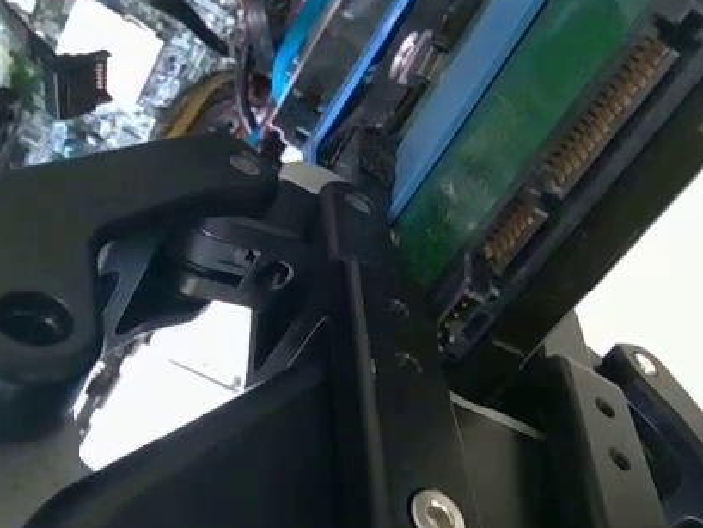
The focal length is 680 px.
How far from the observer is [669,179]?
90 millimetres

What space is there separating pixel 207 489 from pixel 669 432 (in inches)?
2.94

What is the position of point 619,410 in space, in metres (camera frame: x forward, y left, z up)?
(0.096, -0.038, -0.021)

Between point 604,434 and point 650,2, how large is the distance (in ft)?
0.190

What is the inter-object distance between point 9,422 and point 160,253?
1.49 inches

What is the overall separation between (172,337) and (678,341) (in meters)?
0.356

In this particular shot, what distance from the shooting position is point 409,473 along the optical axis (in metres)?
0.069

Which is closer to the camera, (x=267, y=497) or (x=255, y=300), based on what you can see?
(x=267, y=497)

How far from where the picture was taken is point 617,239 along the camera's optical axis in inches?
3.79

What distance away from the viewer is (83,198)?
0.276 ft

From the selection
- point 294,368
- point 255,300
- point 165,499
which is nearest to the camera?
point 165,499

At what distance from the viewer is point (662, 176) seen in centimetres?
9.0

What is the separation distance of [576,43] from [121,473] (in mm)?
84

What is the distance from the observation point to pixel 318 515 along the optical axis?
0.069m

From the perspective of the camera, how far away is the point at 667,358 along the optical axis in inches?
18.60

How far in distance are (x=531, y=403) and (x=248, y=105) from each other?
212mm

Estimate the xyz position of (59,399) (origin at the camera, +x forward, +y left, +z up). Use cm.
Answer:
(6.7, 2.8, -1.3)

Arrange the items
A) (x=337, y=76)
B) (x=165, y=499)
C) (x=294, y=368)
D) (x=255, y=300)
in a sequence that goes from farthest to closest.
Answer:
(x=337, y=76) > (x=255, y=300) > (x=294, y=368) > (x=165, y=499)

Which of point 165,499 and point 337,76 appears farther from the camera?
point 337,76

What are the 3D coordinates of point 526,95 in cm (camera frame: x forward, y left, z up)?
(10.7, -2.8, 2.7)

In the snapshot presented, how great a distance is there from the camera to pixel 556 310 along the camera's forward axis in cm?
10.4

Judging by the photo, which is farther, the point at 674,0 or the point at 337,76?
the point at 337,76

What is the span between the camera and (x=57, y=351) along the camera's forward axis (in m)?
0.066
